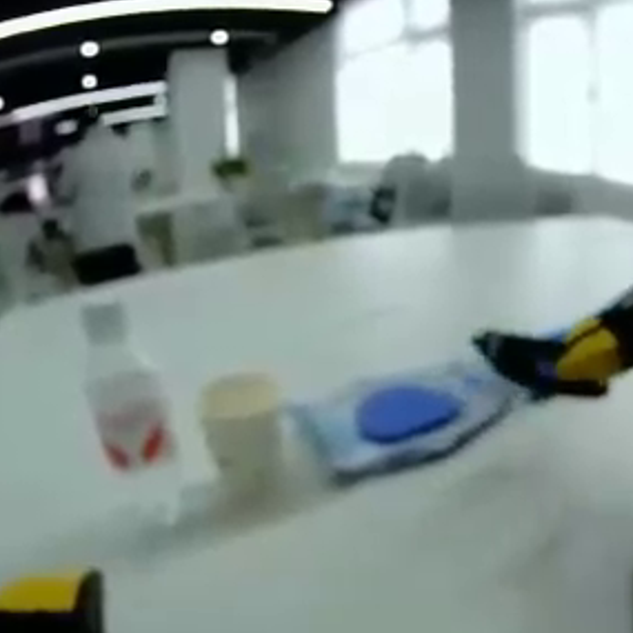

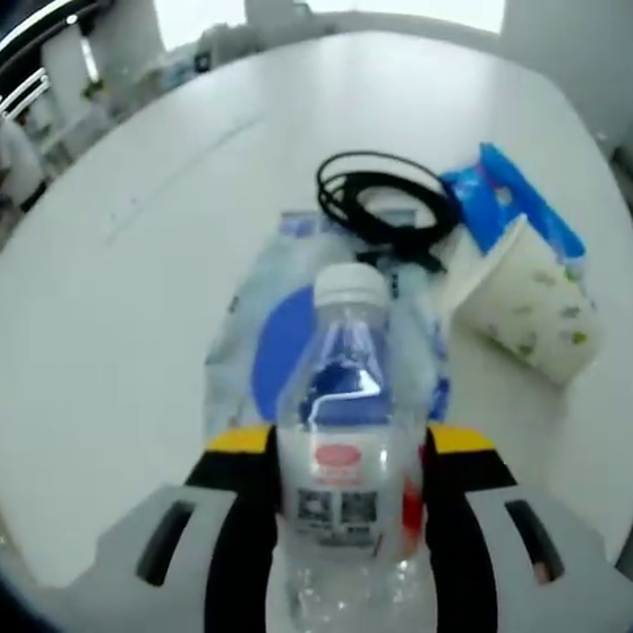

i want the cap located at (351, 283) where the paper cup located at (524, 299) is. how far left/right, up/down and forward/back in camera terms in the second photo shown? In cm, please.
8.5 cm to the right / 0.6 cm down / 0.7 cm forward
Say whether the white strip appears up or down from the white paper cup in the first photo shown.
up
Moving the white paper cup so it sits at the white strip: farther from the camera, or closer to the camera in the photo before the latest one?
farther
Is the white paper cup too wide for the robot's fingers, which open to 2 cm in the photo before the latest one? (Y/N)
Y
